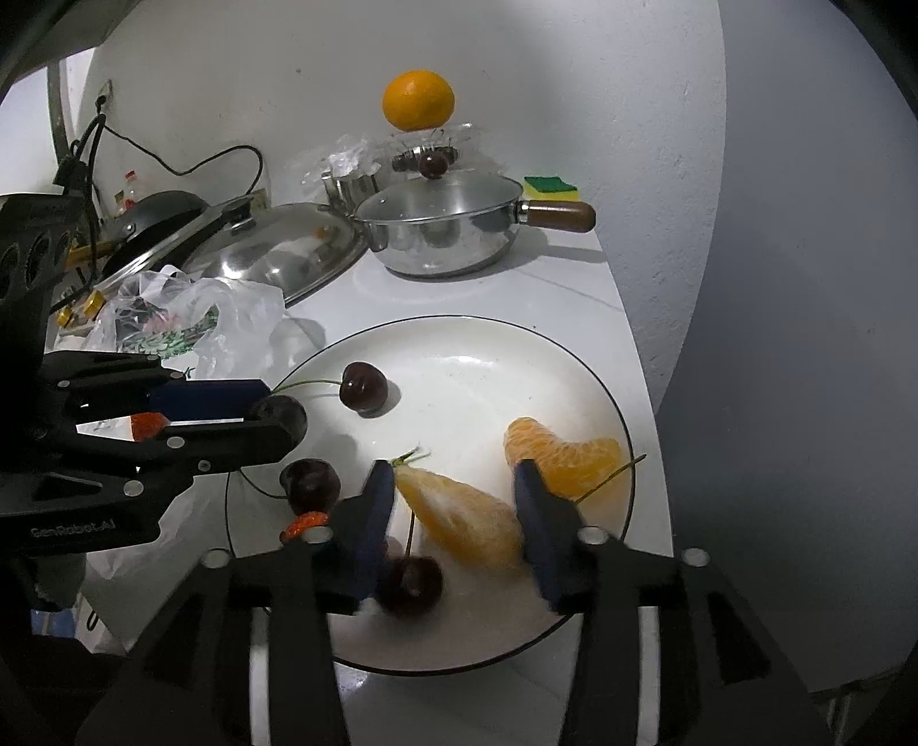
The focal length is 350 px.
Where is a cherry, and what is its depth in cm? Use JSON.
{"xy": [365, 387], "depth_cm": 18.4}
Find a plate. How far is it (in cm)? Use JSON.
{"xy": [463, 376], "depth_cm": 20.5}
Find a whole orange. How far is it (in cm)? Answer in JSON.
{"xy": [419, 99], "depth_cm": 33.4}
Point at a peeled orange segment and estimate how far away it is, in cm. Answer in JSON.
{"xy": [572, 470], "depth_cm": 12.4}
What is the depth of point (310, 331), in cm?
28.5
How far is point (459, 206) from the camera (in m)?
0.325
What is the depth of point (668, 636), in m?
0.048
